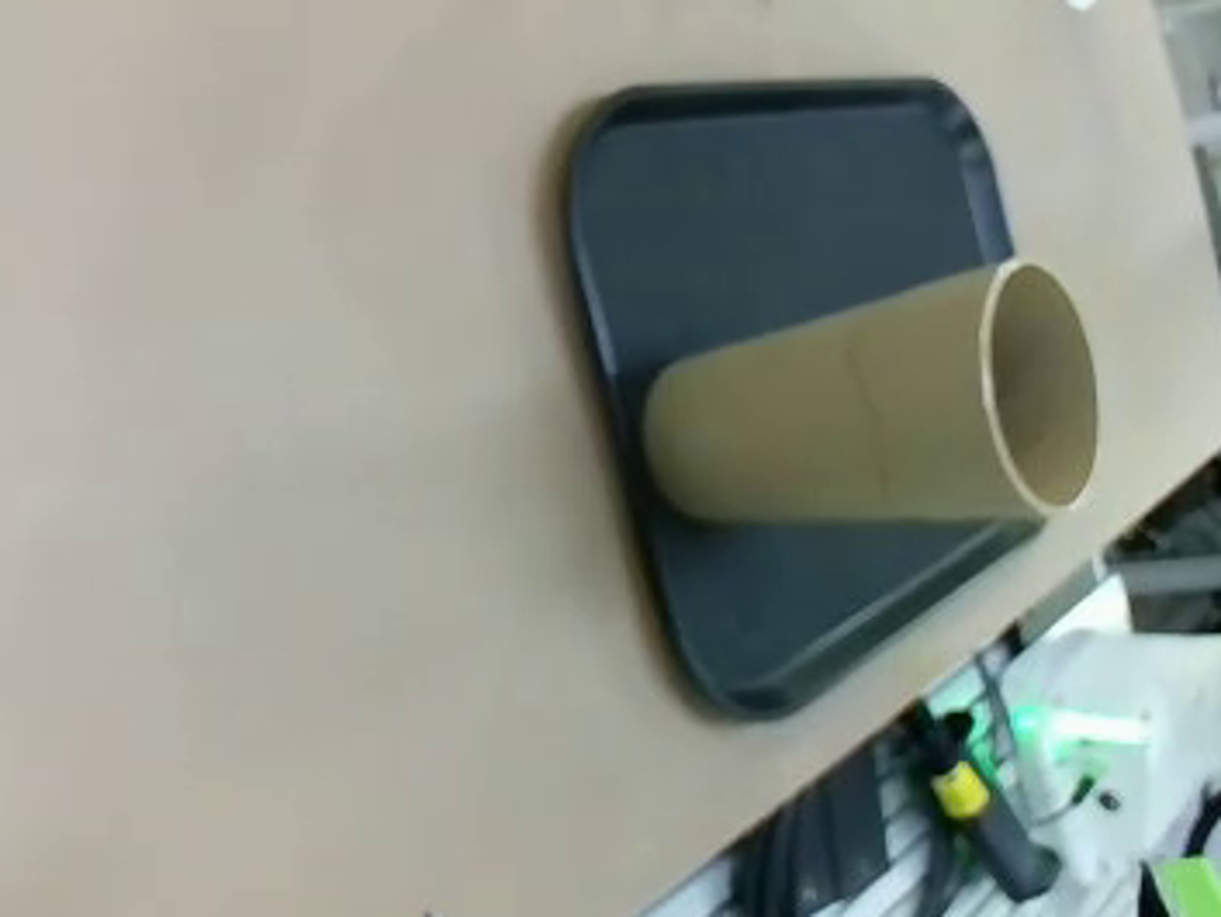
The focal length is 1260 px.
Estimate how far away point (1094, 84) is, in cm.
88.2
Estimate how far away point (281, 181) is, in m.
0.38
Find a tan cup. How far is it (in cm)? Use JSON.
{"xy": [939, 403], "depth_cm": 38.5}
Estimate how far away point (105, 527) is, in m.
0.32
